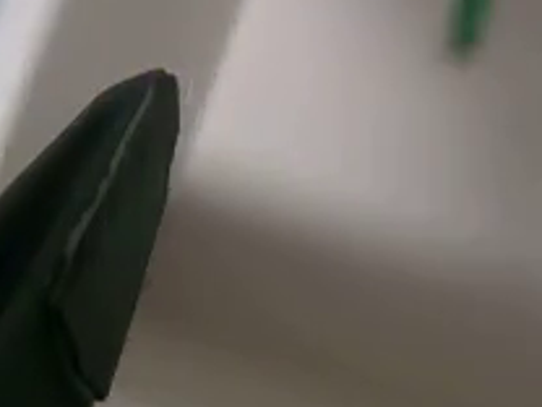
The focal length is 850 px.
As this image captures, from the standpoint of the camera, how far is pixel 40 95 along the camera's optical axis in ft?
0.930

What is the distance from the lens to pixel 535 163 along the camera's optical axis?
1.199ft

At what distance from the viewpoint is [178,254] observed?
1.338ft

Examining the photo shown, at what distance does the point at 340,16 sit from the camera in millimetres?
393

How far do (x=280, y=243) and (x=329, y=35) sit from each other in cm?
9.9

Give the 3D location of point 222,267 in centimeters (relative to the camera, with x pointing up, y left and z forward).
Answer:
(-2.8, 2.0, 40.3)

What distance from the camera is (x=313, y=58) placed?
39.5 centimetres

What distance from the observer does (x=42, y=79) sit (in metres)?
0.283

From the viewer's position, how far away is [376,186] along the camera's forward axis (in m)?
0.385

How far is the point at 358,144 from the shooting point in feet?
1.272

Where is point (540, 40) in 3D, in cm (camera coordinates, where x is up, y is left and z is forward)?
(7.4, -12.2, 36.8)

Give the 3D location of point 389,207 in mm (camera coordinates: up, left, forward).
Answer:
(-2, -54, 383)

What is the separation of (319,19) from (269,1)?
2.5cm

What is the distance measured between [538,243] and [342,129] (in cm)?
10.3

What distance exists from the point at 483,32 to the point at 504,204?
0.080 m

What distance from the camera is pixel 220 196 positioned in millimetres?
403

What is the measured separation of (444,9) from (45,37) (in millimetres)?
184
